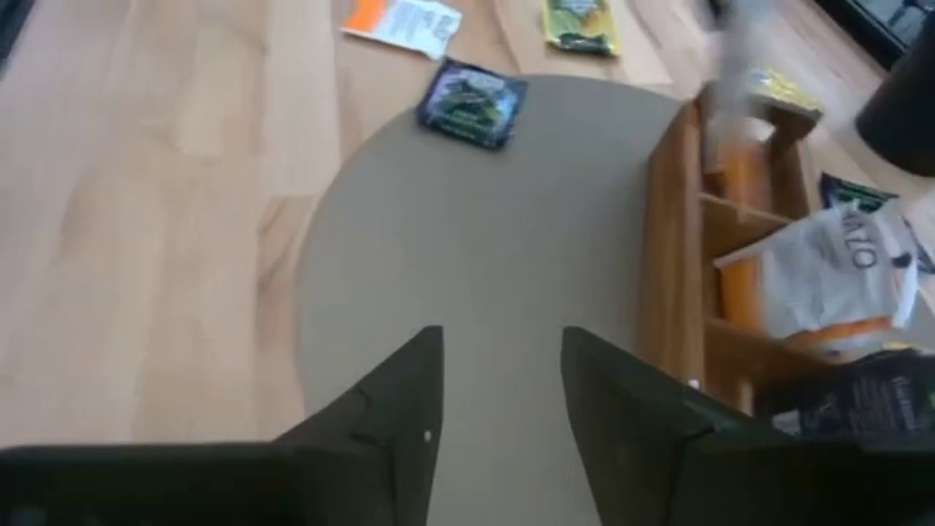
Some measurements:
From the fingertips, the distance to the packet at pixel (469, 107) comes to 24.7 centimetres.
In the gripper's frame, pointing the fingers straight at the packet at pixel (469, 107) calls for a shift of 0.8 centimetres to the left and 4.3 centimetres up.
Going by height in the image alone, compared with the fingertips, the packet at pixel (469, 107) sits higher.
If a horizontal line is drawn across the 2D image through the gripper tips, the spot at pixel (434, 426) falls below it.
